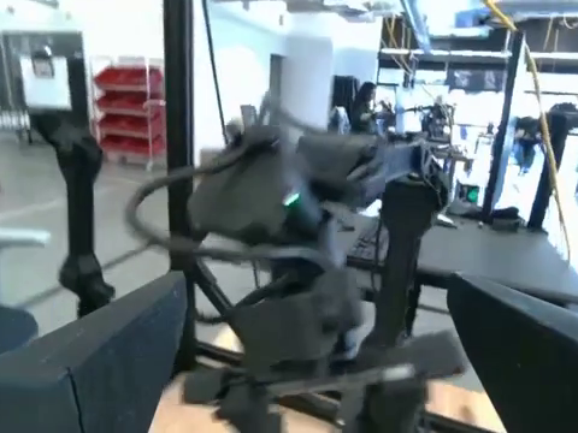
Between the spot at 260,324 and the spot at 117,193, the one more in the foreground is the spot at 260,324.
Between the spot at 347,369 and the spot at 442,267, the nearer to the camera turns out to be the spot at 347,369.
Seen from the camera, the spot at 305,256 lies at a depth of 0.246 meters.
The spot at 46,30 appears at a camera distance of 4.559 meters.
The spot at 127,57 is at a depth of 4.803 meters.
The spot at 347,369 and the spot at 305,256 sit about 0.077 meters from each other.
